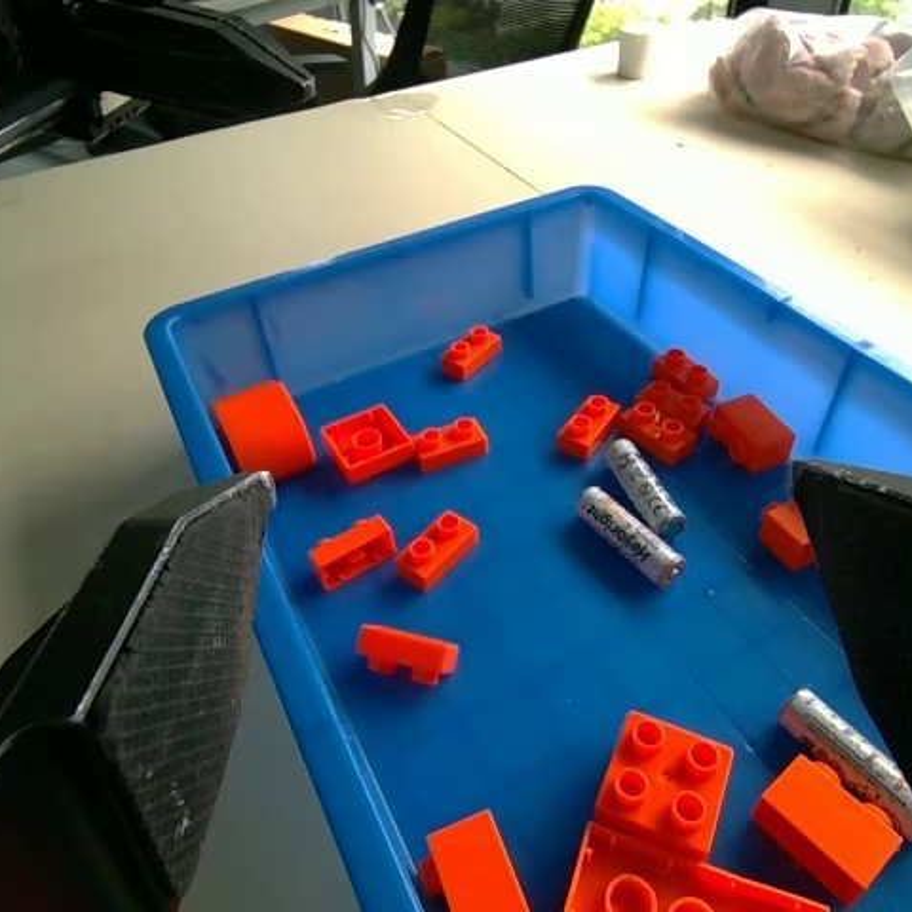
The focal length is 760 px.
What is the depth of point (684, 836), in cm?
18.2
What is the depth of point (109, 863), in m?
0.060
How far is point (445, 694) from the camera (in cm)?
23.4
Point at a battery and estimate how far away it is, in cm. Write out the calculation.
Position in the image: (618, 527)
Endpoints: (582, 496), (677, 577)
Size in the image = sqrt((677 - 582)^2 + (577 - 496)^2) = 125 px
Actual size: about 4.5 cm
Depth = focal length * actual size / size in the image = 760 * 4.5 / 125 = 27.4 cm
